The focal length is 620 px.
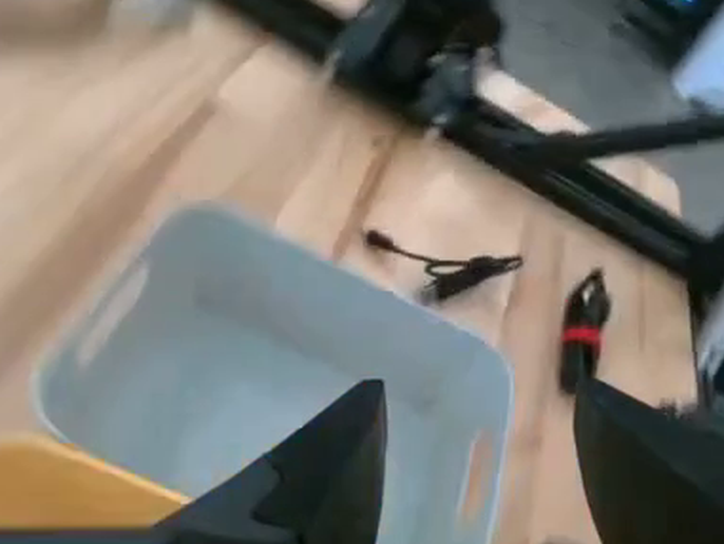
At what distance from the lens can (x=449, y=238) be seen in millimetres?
503

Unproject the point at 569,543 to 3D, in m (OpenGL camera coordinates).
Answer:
(0.131, -0.171, -0.368)

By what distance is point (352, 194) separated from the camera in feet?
1.606

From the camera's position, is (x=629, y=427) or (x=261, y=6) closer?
(x=629, y=427)

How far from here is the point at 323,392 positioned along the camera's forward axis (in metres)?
0.366

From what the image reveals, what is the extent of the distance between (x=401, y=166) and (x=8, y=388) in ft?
1.109

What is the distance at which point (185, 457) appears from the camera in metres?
0.317

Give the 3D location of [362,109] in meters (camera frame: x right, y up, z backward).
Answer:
(0.002, 0.145, -0.564)

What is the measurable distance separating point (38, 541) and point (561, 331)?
485 mm

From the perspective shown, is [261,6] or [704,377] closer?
[704,377]

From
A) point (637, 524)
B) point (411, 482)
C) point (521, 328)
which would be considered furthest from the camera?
point (521, 328)

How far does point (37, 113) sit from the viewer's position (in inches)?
16.55

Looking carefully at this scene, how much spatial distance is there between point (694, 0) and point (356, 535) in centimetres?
411.7

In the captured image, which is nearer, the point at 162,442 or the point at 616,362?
the point at 162,442

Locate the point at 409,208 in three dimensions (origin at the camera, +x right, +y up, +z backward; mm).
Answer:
(40, 52, -507)

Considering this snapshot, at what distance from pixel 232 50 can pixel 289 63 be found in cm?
5.0

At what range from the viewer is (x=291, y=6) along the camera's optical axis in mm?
592

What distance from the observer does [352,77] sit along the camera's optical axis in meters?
0.562

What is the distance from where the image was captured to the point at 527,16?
3061 millimetres

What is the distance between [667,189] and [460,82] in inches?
11.94

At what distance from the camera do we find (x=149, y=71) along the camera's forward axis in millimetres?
486

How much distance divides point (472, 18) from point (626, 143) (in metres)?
0.173

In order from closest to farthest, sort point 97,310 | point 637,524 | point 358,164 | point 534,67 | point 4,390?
point 637,524
point 97,310
point 4,390
point 358,164
point 534,67
